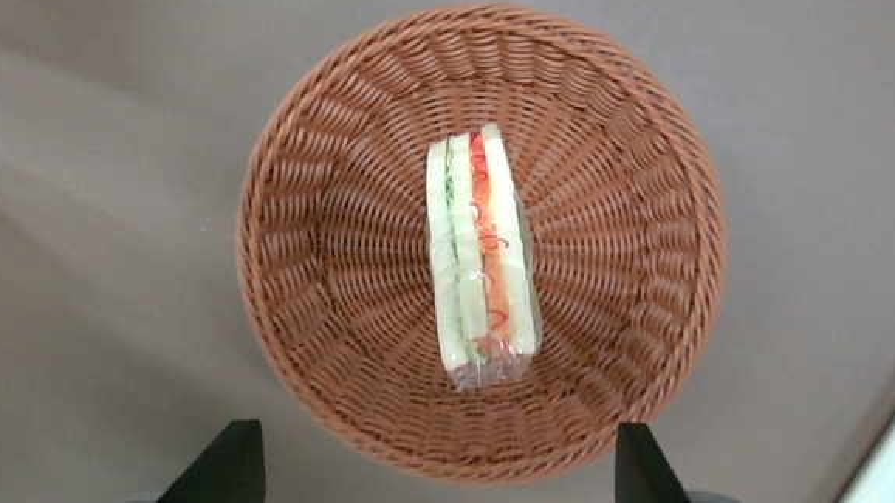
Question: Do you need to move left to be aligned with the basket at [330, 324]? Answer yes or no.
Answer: yes

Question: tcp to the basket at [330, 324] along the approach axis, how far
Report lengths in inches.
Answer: 9.5 inches

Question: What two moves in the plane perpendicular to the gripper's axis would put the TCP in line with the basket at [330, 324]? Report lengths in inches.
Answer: left: 3.7 inches and down: 1.8 inches

